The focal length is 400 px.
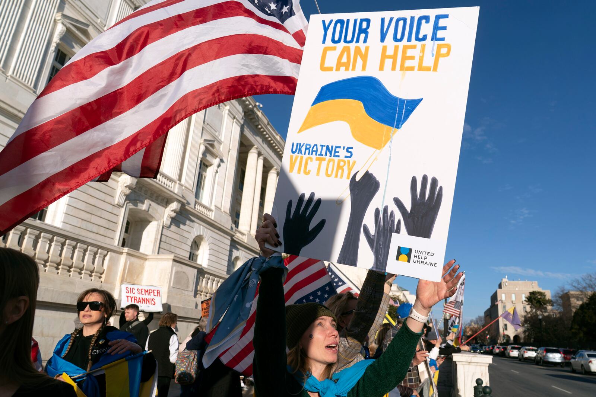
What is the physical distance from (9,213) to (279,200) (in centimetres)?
169

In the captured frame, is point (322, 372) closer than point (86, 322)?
Yes

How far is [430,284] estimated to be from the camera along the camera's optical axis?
1896 millimetres

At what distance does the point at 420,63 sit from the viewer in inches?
94.3

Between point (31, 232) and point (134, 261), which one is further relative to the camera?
point (134, 261)

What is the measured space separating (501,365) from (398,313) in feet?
98.2

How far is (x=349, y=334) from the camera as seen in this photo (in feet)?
10.3

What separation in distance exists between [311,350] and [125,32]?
290 centimetres

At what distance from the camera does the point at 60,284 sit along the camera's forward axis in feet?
41.9

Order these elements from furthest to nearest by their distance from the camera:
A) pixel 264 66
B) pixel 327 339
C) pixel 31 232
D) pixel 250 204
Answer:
pixel 250 204, pixel 31 232, pixel 264 66, pixel 327 339

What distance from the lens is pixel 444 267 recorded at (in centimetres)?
197

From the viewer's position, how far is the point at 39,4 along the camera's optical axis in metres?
14.0

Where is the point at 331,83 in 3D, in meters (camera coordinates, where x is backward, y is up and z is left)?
(-2.62, 0.75, -0.22)

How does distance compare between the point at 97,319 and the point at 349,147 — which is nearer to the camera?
the point at 349,147

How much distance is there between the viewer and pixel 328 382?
2020 mm

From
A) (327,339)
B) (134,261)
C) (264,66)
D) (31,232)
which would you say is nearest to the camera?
(327,339)

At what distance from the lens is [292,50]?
4.12 meters

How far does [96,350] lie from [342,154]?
2.38 m

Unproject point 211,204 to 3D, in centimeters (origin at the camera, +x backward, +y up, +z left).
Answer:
(-2670, -37, 577)

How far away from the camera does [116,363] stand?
119 inches

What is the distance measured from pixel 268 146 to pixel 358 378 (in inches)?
1415

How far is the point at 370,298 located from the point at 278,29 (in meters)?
2.81

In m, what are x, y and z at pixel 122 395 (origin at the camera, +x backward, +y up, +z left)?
(-2.99, -1.47, 1.31)
